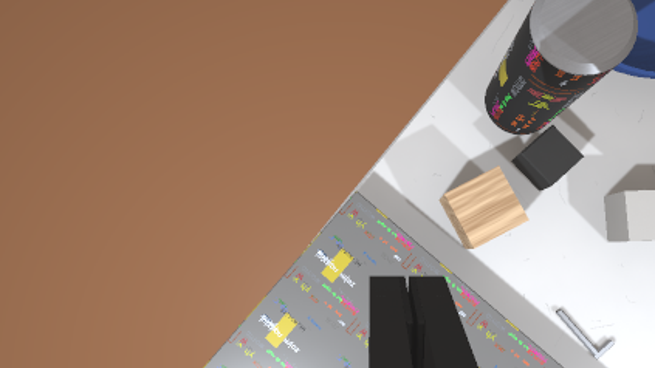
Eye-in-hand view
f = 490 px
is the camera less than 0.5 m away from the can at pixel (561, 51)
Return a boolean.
true
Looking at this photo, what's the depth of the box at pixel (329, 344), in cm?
It's about 33.0 cm away.
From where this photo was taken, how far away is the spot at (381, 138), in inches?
46.9 in from the camera.
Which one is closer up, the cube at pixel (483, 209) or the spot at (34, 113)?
The cube at pixel (483, 209) is the nearer one.
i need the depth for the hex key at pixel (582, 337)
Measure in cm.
Its depth is about 32.8 cm.
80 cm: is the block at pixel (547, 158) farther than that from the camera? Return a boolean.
false
